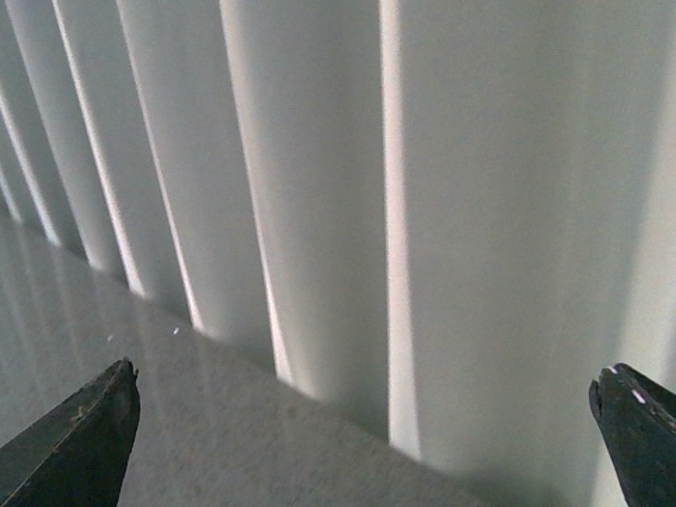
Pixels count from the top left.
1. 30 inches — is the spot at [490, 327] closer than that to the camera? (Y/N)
Y
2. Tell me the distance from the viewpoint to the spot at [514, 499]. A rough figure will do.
Around 18 inches.
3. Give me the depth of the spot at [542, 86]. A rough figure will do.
That's 12 inches.
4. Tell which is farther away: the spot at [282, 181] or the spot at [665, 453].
The spot at [282, 181] is more distant.
